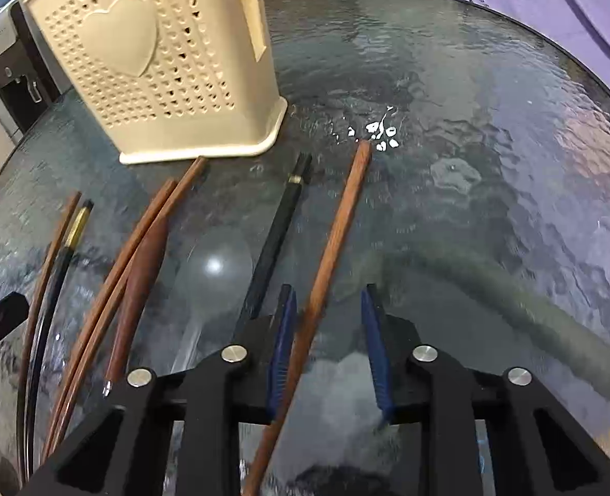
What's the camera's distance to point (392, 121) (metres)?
about 0.192 m
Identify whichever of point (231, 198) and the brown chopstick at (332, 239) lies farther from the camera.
point (231, 198)
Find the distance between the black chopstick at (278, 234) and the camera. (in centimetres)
about 15.7 cm
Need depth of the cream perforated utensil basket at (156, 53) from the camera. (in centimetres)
about 13.3 cm
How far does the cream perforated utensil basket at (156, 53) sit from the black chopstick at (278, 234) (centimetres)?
about 11.8 cm
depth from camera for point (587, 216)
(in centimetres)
about 13.1 cm
